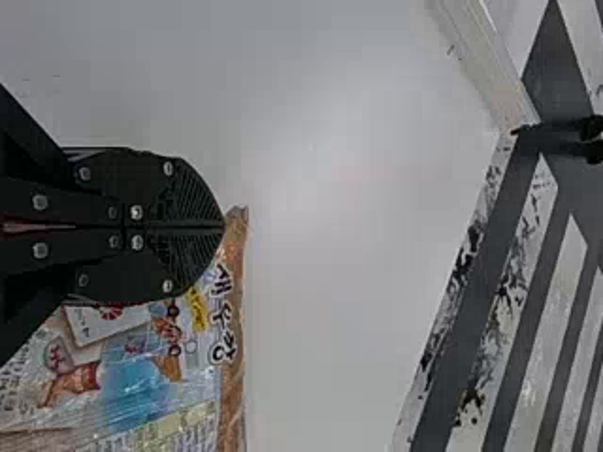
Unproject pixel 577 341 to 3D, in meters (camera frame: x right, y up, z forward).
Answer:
(2.252, -0.951, 3.105)

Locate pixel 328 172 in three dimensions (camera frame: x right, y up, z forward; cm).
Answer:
(2.2, 4.2, 31.7)

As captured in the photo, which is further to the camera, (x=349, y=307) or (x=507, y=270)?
(x=507, y=270)

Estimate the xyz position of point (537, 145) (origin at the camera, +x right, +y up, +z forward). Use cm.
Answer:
(140.3, 47.7, 228.4)

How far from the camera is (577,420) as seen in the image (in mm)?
3289

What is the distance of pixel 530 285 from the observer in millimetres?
2394

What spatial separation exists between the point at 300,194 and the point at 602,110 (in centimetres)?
371.8

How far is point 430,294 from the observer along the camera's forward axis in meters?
0.41

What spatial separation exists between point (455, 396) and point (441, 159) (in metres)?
1.87

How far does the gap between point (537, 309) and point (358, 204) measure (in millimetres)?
2683

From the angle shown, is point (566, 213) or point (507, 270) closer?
point (507, 270)

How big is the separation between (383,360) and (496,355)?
2.16 m

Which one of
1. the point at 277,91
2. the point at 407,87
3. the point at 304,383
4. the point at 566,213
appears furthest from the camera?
the point at 566,213

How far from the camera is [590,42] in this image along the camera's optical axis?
2.70 meters

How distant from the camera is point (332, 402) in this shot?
13.38 inches

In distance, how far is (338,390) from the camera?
0.34 metres

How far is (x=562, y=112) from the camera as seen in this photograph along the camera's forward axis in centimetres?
247.8

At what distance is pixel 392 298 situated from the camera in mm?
378

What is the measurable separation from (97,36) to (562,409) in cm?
385.9

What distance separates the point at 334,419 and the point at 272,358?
0.307 feet

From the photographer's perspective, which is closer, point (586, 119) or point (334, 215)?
point (334, 215)

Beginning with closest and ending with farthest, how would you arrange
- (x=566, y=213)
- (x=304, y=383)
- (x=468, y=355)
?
(x=304, y=383) < (x=468, y=355) < (x=566, y=213)

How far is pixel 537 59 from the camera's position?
2.19 meters
